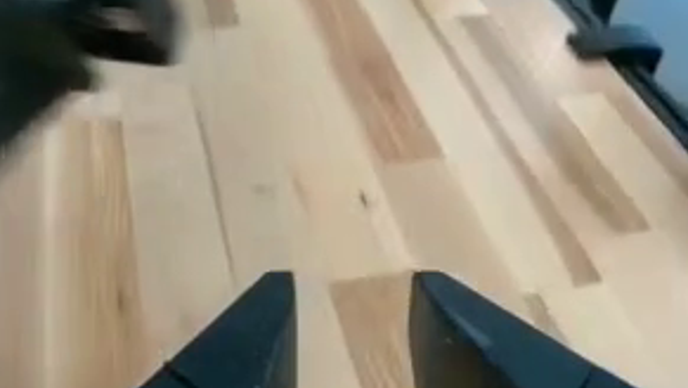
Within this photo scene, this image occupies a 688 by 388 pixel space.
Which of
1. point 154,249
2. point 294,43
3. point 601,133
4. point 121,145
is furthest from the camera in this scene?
point 294,43

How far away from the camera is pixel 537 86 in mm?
493

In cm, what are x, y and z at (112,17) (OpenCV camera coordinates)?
(-7.1, -5.4, 22.8)

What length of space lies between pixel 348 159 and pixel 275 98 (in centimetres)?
6.8

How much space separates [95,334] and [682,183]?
0.321 m

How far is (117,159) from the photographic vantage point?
418 mm

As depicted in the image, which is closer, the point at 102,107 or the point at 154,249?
the point at 154,249

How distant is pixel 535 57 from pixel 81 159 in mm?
298

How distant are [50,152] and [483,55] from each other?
0.282 m

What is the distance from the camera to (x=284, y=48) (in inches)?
19.81

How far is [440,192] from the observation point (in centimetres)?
41.8

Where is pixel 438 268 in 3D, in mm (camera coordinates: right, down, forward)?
(46, 36, 381)

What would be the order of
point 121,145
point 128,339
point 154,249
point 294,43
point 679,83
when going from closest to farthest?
point 128,339 → point 154,249 → point 121,145 → point 294,43 → point 679,83

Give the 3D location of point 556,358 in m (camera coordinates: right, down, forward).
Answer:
(0.021, 0.017, 0.079)

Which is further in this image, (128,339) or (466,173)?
(466,173)

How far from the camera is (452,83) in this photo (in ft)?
1.606

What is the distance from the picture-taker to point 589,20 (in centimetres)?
55.2

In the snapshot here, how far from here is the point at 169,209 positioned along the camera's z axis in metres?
0.395

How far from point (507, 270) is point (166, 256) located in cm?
16.7

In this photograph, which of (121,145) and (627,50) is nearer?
(121,145)

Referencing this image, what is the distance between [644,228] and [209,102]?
0.832ft

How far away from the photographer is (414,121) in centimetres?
46.0

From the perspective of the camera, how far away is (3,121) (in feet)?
0.753
